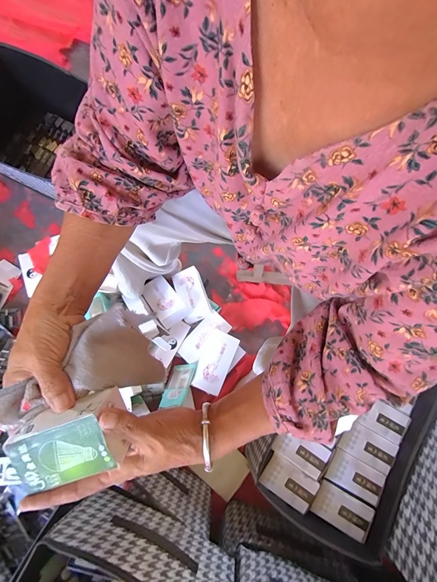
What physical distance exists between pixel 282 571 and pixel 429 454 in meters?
0.36

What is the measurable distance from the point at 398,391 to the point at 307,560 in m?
0.59

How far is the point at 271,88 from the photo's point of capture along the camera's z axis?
0.526 feet

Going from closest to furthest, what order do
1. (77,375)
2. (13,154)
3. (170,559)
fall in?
(77,375) < (170,559) < (13,154)

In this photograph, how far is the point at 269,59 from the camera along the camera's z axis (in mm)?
151

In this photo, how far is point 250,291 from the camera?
79.8 centimetres

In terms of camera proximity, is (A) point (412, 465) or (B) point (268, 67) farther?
(A) point (412, 465)

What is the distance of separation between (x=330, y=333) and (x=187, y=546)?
1.532 feet

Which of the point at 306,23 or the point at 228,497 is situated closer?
the point at 306,23

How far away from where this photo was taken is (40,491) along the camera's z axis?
0.726ft

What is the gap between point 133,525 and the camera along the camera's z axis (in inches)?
17.73

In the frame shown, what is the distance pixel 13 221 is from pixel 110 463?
0.90 metres

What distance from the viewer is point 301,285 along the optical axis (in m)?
0.30

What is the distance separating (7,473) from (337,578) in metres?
0.73

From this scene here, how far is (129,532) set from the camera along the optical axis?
1.414ft

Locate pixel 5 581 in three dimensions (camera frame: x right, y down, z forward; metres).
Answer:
(-0.476, 0.651, 0.605)

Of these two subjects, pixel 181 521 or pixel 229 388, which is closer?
pixel 181 521

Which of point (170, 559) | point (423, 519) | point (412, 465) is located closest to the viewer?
point (170, 559)

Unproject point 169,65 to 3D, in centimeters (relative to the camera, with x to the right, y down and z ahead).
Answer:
(-3.4, -15.6, 18.7)

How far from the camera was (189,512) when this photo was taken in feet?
1.83

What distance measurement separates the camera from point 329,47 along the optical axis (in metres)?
0.12

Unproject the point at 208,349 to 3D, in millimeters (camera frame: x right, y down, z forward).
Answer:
(-25, 154, 710)

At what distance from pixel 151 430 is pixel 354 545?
0.59m
